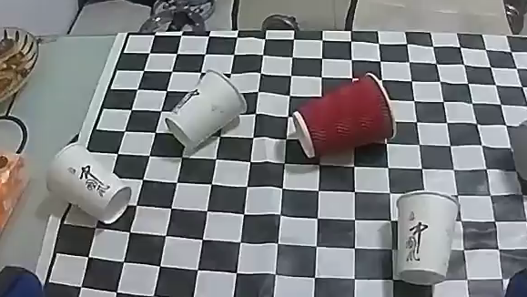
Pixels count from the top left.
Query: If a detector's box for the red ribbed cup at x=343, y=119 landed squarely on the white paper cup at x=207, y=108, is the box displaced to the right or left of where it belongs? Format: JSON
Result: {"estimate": "left"}
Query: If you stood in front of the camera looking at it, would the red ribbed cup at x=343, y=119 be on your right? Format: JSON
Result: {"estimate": "no"}
